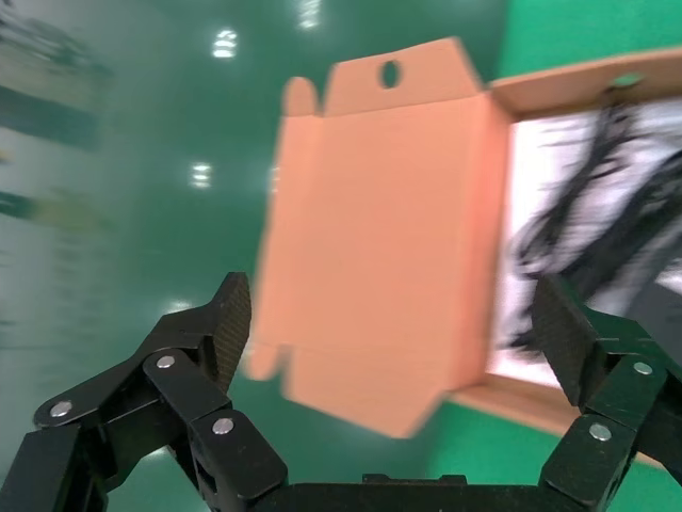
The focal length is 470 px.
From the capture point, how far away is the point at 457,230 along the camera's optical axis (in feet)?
1.221

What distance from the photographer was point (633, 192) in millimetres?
296

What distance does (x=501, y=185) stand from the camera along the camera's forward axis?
0.358 m

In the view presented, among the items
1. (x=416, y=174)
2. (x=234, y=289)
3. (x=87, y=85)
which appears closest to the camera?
(x=234, y=289)

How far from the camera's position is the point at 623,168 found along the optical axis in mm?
302

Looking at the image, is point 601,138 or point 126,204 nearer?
point 601,138

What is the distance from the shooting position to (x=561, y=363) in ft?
0.440

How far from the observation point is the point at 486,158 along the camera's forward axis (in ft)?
1.148

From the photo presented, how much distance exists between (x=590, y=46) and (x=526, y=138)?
0.076 meters

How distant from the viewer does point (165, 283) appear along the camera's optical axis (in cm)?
68.0

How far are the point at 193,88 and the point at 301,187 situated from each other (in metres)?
0.296

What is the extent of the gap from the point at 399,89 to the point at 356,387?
0.282 meters

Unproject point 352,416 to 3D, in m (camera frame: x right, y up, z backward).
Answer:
(0.011, -0.150, -0.433)

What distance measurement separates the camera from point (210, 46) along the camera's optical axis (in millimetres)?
666

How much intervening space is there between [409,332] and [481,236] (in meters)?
0.103

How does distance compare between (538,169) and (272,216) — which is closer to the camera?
(538,169)

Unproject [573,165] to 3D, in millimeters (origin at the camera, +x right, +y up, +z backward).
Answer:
(168, 65, -324)

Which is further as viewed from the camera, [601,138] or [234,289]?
[601,138]

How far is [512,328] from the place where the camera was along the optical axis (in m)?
0.346

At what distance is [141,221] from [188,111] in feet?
0.622

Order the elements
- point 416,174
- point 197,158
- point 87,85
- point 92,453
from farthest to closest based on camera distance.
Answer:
point 87,85, point 197,158, point 416,174, point 92,453

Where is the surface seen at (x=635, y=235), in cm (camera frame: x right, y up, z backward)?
(19.1, 1.4, -28.9)

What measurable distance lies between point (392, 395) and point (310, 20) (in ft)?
1.375
